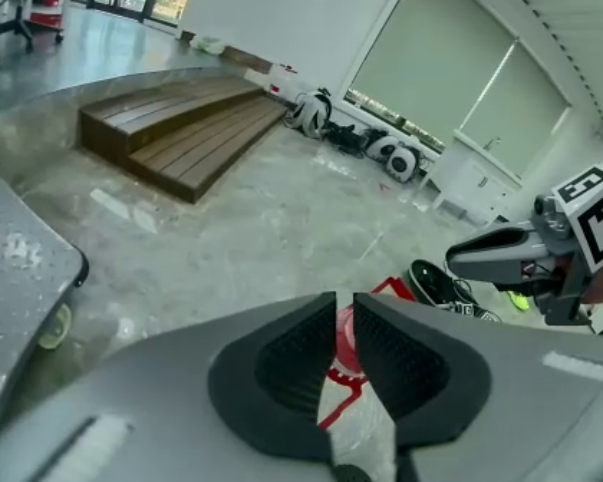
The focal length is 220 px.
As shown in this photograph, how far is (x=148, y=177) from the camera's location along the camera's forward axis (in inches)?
32.80

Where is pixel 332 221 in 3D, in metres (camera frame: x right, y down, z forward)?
(0.170, -0.106, 1.203)

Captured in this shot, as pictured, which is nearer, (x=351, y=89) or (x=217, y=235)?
(x=217, y=235)

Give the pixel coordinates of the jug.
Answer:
[345, 373]

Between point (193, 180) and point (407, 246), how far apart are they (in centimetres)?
126.1

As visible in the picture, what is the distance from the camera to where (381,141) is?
210.9 centimetres

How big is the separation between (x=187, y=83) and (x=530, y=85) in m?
4.370

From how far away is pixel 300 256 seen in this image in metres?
0.953

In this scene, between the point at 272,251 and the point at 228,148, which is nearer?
the point at 272,251

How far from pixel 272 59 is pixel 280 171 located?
1820 millimetres

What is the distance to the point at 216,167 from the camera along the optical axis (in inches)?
38.30

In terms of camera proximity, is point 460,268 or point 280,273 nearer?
point 460,268

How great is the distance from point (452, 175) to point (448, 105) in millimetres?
1351

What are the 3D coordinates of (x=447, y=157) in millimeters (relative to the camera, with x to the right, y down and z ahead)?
(1551, -855, 1851)

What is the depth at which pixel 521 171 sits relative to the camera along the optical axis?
8.166 feet

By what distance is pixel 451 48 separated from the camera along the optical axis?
62.28 inches

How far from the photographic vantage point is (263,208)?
3.489ft

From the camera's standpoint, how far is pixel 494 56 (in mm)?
1459
